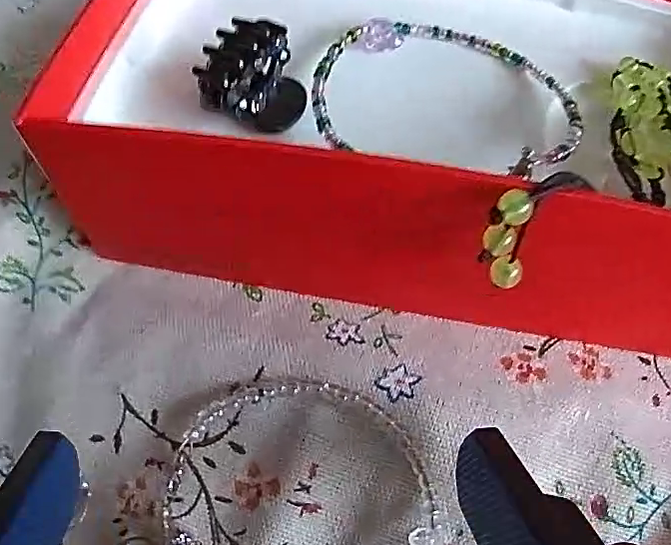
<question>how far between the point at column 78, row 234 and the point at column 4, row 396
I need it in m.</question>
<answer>0.051 m</answer>
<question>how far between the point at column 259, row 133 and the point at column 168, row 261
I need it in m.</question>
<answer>0.042 m</answer>
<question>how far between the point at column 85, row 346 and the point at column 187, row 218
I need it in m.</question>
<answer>0.046 m</answer>
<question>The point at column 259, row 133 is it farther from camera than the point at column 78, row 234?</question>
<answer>no</answer>
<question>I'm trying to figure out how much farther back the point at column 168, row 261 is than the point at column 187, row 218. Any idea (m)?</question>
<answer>0.021 m</answer>
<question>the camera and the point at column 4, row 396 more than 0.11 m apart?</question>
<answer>yes</answer>
